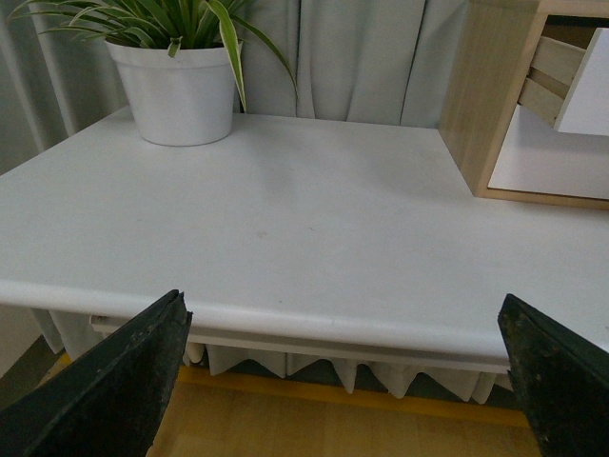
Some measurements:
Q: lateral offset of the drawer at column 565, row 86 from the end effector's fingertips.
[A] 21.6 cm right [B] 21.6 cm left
A
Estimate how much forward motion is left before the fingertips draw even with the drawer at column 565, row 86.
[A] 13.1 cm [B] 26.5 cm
B
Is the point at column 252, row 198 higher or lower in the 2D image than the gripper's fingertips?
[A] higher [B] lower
A
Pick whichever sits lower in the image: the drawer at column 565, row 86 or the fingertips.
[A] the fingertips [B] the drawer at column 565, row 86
A
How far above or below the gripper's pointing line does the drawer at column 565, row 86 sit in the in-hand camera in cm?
1.5 cm up.
